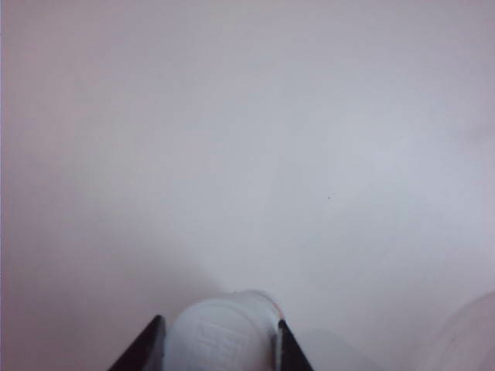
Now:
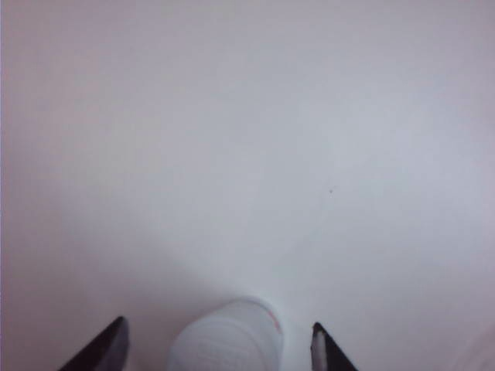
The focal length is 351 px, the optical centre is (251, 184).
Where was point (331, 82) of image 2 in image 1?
[329, 105]
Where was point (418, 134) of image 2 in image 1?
[400, 149]
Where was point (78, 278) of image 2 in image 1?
[117, 268]
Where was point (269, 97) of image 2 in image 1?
[278, 117]
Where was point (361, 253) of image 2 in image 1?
[354, 246]
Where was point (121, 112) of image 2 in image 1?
[152, 128]
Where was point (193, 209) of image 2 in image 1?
[214, 210]
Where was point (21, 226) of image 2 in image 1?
[66, 224]
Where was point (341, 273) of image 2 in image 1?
[337, 263]
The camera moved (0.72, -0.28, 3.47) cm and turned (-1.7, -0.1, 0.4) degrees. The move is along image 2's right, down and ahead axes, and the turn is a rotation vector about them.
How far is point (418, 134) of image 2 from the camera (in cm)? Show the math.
Same point in image 1: (400, 149)
Lens distortion: small
Without the rotation = (400, 149) rotated by (1.7, 0.1, -0.4) degrees = (401, 137)
Parallax in x = 401 - 418 = -17 px
Pixels from centre = 401 - 251 = 150 px
Depth = (focal length * move right - pixels from centre * move ahead) / parallax = (351 * 0.72 - 150 * 3.47) / (-17) = (252.72 - 520.5) / (-17) = -267.78 / (-17) = 15.8 cm
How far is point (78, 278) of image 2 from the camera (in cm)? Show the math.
Same point in image 1: (117, 268)
Lens distortion: small
Without the rotation = (117, 268) rotated by (1.7, 0.1, -0.4) degrees = (119, 258)
Parallax in x = 119 - 78 = 41 px
Pixels from centre = 119 - 251 = -132 px
Depth = (focal length * move right - pixels from centre * move ahead) / parallax = (351 * 0.72 - (-132) * 3.47) / 41 = (252.72 - (-458.04)) / 41 = 710.76 / 41 = 17.3 cm
